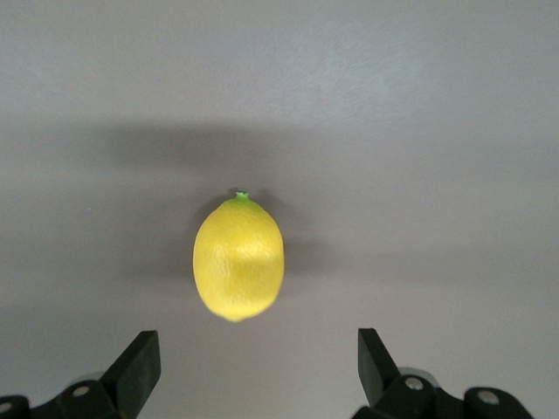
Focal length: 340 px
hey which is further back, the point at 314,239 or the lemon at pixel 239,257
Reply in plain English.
The point at 314,239 is the farther one.
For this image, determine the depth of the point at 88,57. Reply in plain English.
Close to 21.2 cm.
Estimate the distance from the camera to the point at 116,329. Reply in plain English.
It's 26.9 cm away.
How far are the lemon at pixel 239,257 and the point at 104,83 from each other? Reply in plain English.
About 14.3 cm apart.
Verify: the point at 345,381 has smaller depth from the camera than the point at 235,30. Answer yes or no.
No.
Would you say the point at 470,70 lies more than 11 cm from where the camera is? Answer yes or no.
Yes.
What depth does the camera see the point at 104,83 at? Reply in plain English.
Maybe 21.8 cm.
